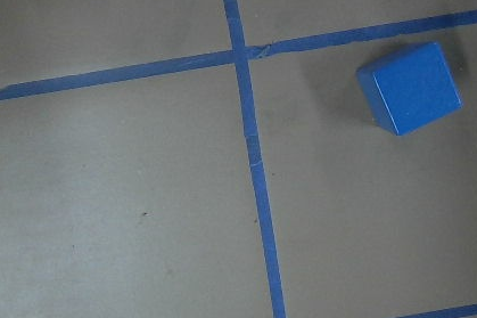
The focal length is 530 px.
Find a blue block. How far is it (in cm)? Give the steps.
Position in the image: (409, 87)
Edges: (394, 53), (425, 123)
Apparent size = √((425 − 394)² + (123 − 53)²) = 77 px
True size ≈ 5.2 cm
Distance from the camera = focal length × true size ÷ apparent size = 530 × 5.2 ÷ 77 = 35.8 cm
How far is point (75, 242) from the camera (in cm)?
42.0
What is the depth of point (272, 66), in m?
0.40
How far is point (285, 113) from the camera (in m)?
0.41
